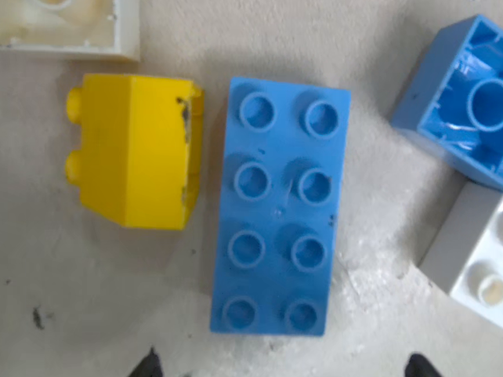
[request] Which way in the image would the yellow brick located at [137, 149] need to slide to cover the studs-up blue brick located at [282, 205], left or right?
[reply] right
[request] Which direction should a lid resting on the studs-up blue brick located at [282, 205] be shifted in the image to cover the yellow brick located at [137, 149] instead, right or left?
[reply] left
